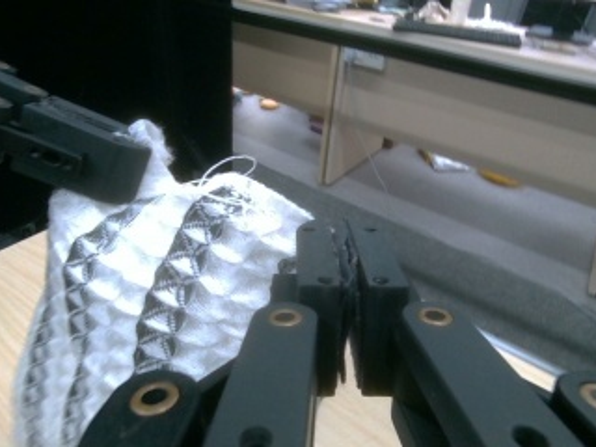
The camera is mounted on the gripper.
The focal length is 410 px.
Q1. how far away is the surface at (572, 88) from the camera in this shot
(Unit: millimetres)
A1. About 877 millimetres.

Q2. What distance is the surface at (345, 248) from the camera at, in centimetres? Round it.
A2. About 10 centimetres.

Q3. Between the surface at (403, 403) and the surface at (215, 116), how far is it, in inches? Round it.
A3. About 59 inches.

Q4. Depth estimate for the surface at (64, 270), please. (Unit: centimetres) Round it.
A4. About 15 centimetres.

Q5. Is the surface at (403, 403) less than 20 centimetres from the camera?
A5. Yes.

